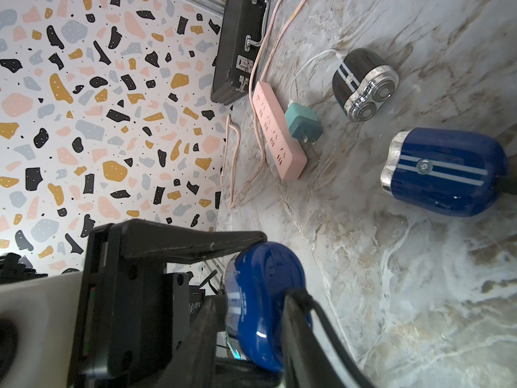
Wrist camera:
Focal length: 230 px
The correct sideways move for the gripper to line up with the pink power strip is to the right.
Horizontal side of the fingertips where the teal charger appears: right
